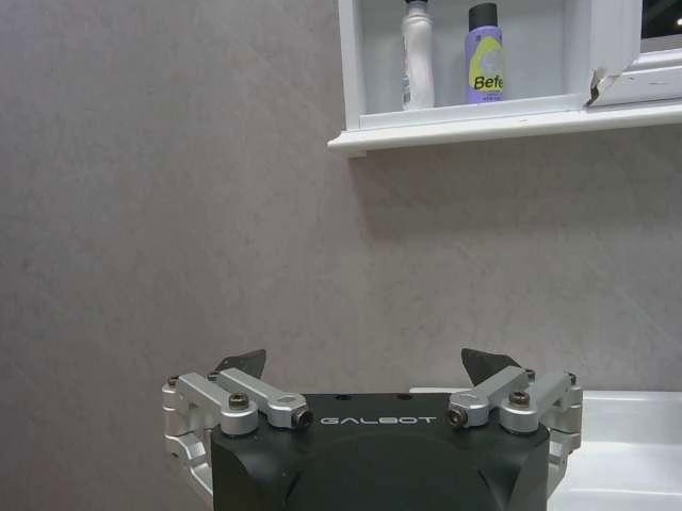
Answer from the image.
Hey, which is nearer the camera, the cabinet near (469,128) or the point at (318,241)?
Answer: the cabinet near (469,128)
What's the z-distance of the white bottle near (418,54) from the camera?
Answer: 20.9 inches
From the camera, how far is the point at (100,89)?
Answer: 27.7 inches
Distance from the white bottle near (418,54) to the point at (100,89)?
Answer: 20.9 inches
